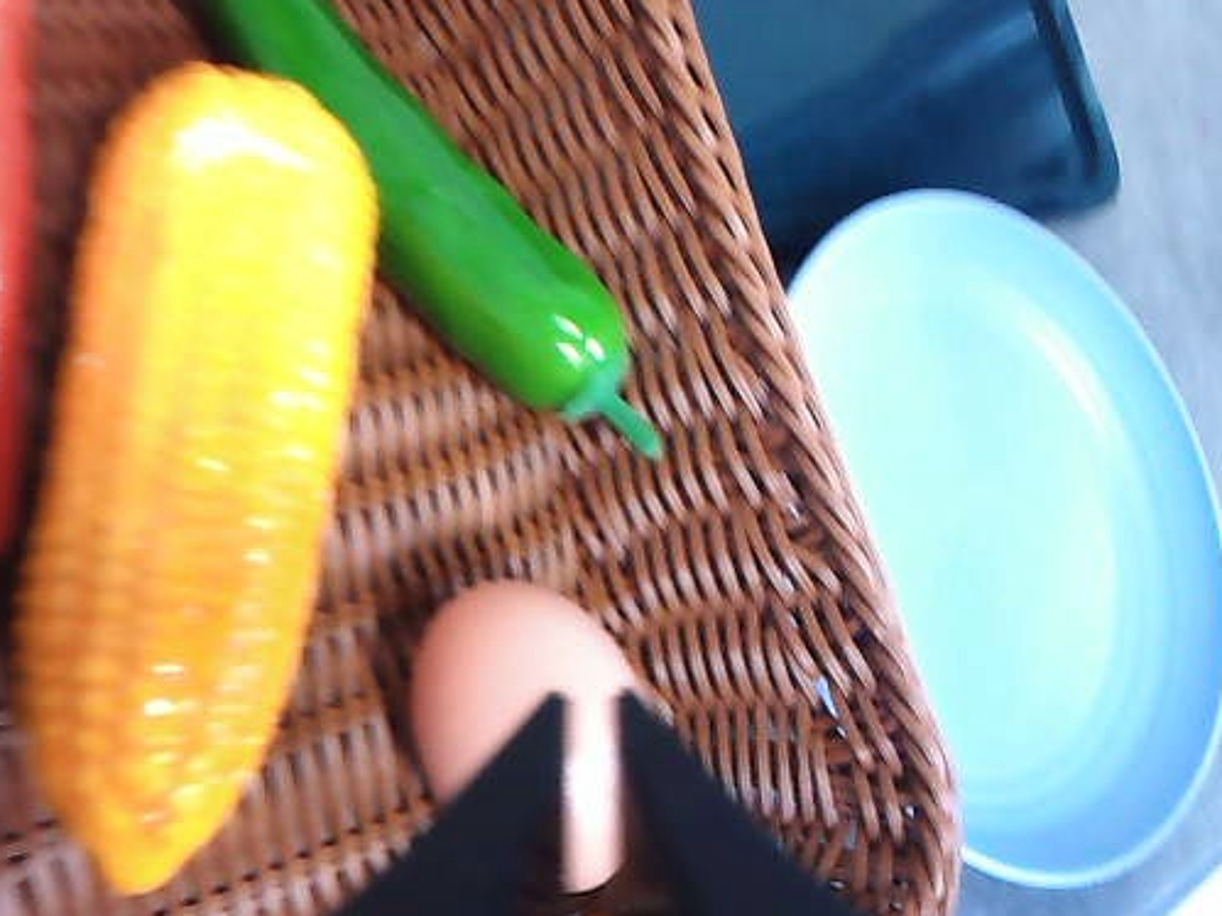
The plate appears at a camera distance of 37.6cm.
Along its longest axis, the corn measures 13.6cm.
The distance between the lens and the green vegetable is 23.2cm.
